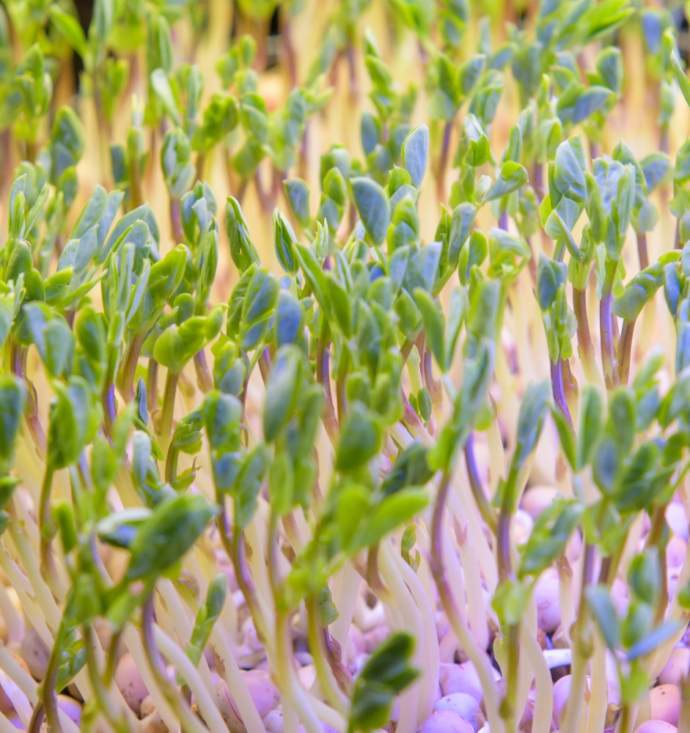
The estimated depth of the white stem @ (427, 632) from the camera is 12.3 cm.
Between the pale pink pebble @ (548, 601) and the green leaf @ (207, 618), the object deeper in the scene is the pale pink pebble.
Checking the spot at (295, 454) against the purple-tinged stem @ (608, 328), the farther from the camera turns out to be the purple-tinged stem @ (608, 328).
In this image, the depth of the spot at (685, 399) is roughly 10.6 cm.
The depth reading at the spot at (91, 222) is 13.1 cm.
